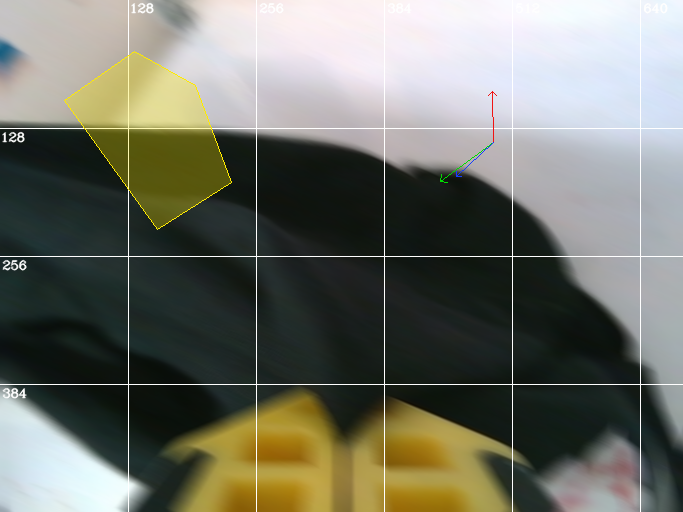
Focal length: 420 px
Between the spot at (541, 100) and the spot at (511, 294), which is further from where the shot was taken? The spot at (541, 100) is further away.
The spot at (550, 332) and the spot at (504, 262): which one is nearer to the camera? The spot at (550, 332) is nearer the lens.
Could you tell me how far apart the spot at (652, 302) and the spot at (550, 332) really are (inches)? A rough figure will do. 3 inches or so.
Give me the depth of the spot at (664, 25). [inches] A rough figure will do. About 13 inches.
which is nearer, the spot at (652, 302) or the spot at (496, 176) The spot at (652, 302) is closer.
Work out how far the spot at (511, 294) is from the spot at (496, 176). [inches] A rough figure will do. Estimated: 5 inches.
